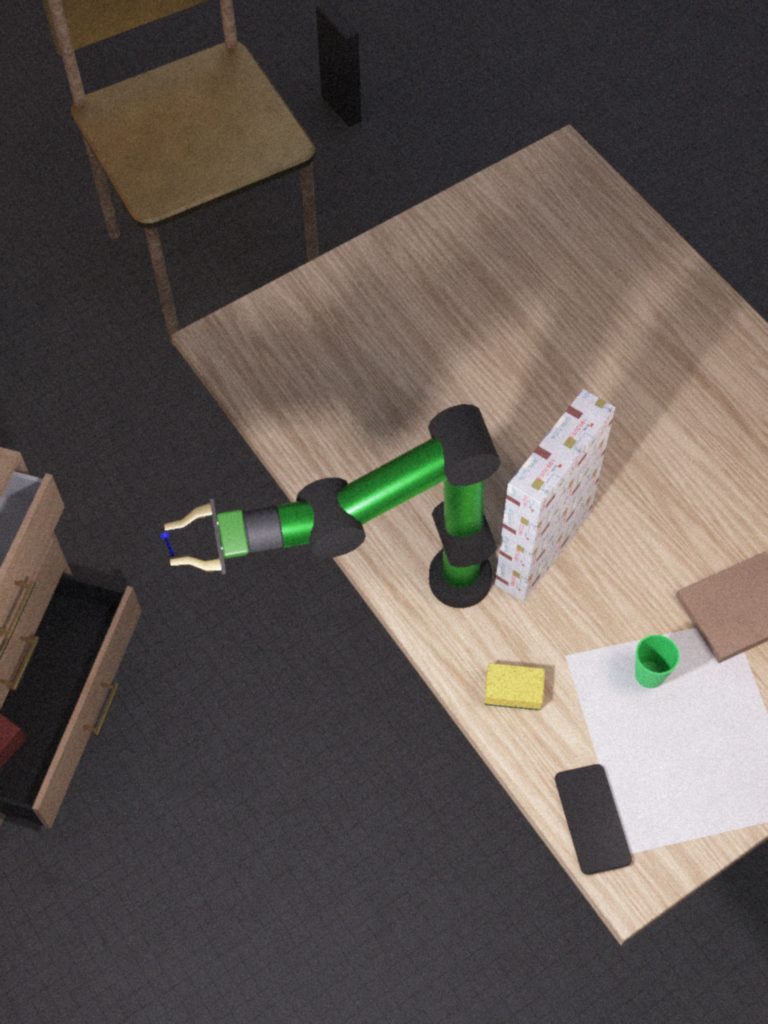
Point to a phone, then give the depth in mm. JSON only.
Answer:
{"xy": [592, 819], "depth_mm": 2134}

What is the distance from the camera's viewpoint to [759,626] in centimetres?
226.7

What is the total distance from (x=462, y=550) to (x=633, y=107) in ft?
7.18

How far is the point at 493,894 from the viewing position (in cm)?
290.2

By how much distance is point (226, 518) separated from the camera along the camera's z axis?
1954 mm

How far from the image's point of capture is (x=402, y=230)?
268.8 cm

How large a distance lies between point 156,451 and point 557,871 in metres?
1.32

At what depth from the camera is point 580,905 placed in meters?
2.89

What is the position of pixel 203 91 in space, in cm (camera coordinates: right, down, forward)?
(-41.1, -95.9, 334.4)

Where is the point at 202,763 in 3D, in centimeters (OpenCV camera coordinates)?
(-37.6, 52.1, 304.0)

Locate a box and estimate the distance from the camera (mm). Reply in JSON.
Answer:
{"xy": [552, 494], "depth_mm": 2072}

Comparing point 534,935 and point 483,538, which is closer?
point 483,538

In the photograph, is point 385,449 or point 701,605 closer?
point 701,605

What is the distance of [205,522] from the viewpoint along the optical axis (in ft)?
10.89

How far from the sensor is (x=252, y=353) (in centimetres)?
255.6

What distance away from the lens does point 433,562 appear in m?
2.31

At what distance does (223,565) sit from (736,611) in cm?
82.8

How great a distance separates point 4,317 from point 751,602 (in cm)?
209.5

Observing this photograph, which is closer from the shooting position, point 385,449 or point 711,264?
point 385,449
